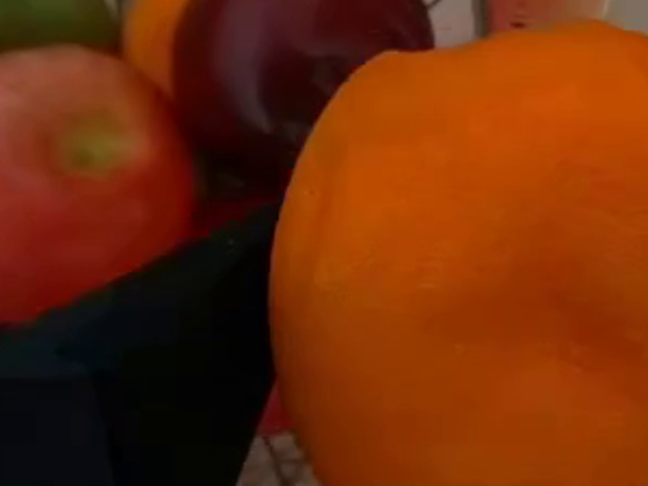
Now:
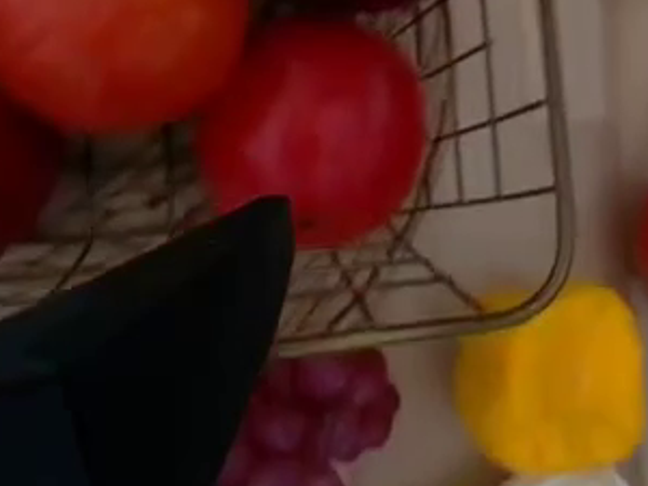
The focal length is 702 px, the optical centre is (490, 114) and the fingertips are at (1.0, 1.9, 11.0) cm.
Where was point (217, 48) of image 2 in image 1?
[160, 237]
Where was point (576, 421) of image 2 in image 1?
out of view
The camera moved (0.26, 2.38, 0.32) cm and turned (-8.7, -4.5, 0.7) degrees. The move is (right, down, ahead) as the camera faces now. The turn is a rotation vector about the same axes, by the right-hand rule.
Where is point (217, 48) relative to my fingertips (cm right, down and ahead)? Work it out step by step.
Match in image 1: (160, 237)
Lens distortion: small
Without the rotation = (160, 237) rotated by (8.7, 4.5, -0.7) degrees = (230, 130)
Shift in y = 130 - 48 = 82 px
Pixels from centre = 130 - 114 = 16 px
Depth = (focal length × move down - pixels from centre × move ahead) / shift = (702 × 2.38 - 16 × 0.32) / 82 = (1670.76 - 5.12) / 82 = 1665.64 / 82 = 20.3 cm
Right of the camera = (x - centre x) × depth / focal length = (217 - 490) × 20.3 / 702 = -7.9 cm
Down from the camera = (y - centre y) × depth / focal length = (48 - 114) × 20.3 / 702 = -1.9 cm
From the fingertips = (right, down, depth) - fingertips = (-7.9, -1.9, 20.3) - (1.0, 1.9, 11.0) = (-8.9, -3.8, 9.3) cm
If I closed now, would that point be between the fingertips? no
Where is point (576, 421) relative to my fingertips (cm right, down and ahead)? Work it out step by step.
Match in image 1: out of view, so can't triangulate
Depth by eye ≈ 25.1 cm
Right of the camera = (x - centre x) × depth / focal length = (576 - 490) × 25.1 / 702 = 3.1 cm
Down from the camera = (y - centre y) × depth / focal length = (421 - 114) × 25.1 / 702 = 11.0 cm
From the fingertips = (right, down, depth) - fingertips = (3.1, 11.0, 25.1) - (1.0, 1.9, 11.0) = (2.1, 9.1, 14.1) cm
If I closed now, would that point be between the fingertips? no
